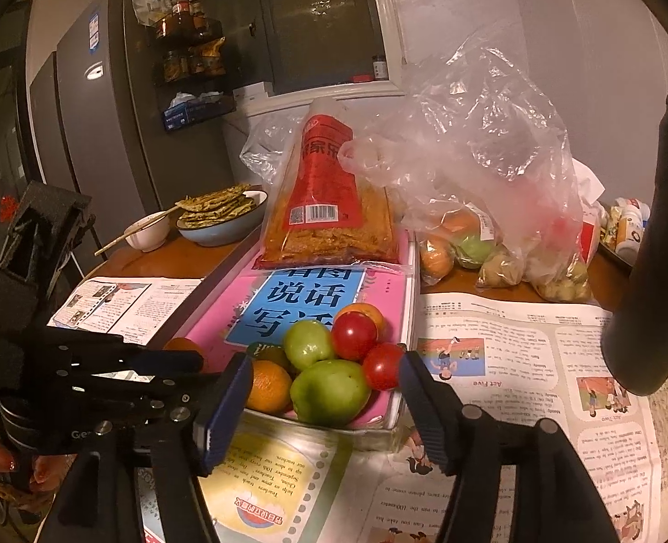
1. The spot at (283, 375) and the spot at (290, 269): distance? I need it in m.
0.190 m.
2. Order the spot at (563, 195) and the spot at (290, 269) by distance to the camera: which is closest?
The spot at (563, 195).
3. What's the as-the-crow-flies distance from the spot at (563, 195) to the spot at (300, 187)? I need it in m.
0.296 m.
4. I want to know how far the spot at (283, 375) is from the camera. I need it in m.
0.176 m.
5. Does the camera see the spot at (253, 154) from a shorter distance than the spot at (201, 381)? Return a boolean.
False
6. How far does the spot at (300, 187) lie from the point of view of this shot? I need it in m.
0.342 m.
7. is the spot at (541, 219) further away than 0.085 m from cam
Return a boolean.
True
